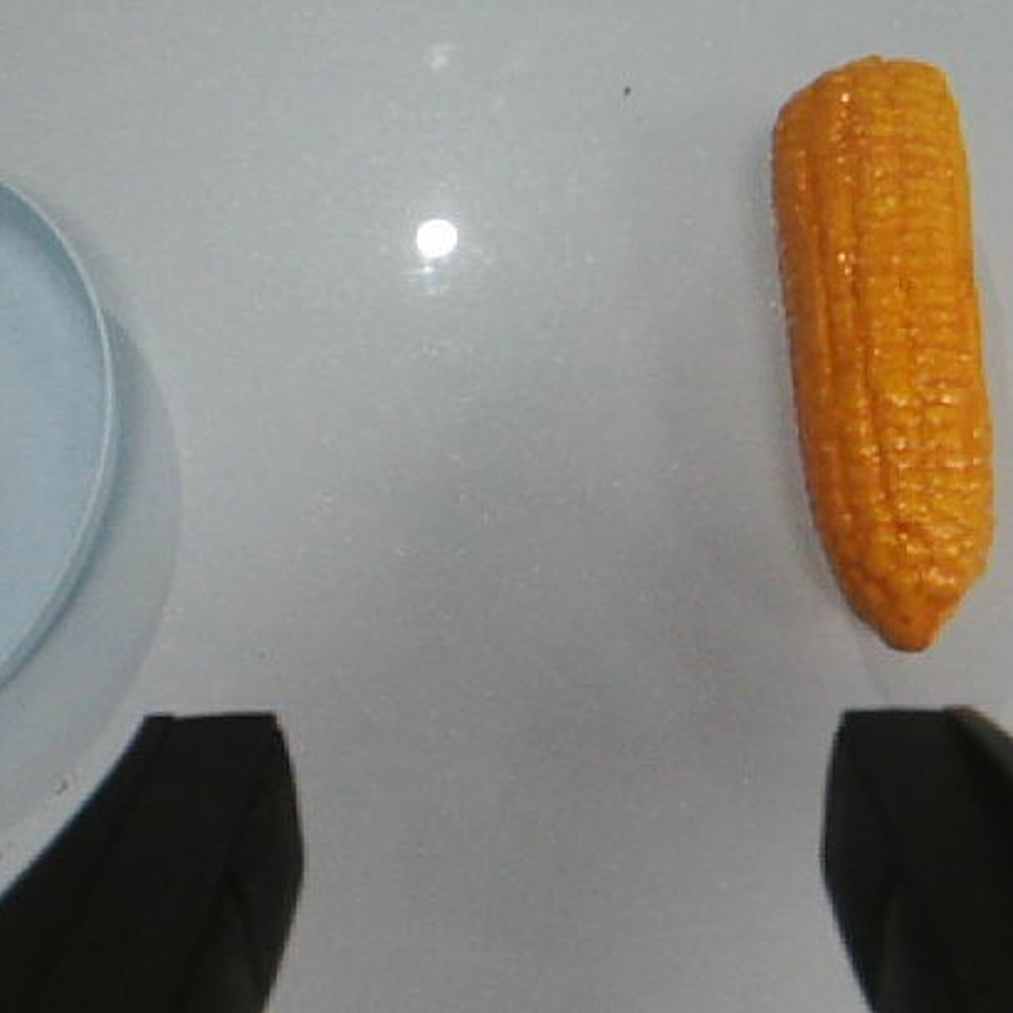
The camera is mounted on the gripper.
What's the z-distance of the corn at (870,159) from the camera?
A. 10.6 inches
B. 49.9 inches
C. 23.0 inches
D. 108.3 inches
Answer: A. 10.6 inches
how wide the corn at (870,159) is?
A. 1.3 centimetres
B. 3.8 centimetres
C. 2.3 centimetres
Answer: B. 3.8 centimetres
